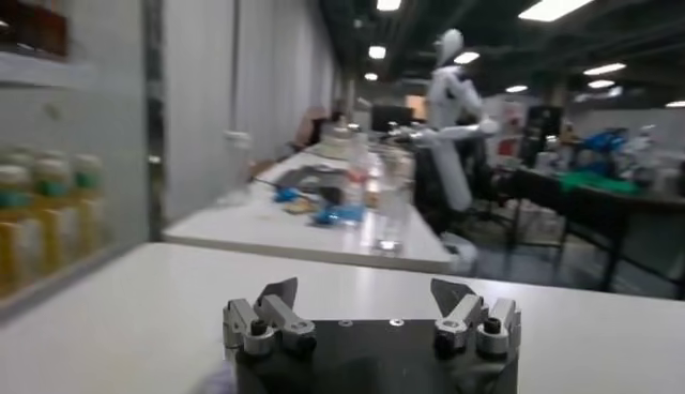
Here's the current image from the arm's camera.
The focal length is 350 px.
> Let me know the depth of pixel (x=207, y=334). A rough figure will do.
Approximately 0.4 m.
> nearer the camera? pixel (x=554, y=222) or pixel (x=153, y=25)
Pixel (x=153, y=25).
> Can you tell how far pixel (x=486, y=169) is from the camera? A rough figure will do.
Approximately 3.7 m.
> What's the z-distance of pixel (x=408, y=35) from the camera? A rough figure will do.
Approximately 6.5 m.
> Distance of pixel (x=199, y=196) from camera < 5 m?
Yes.
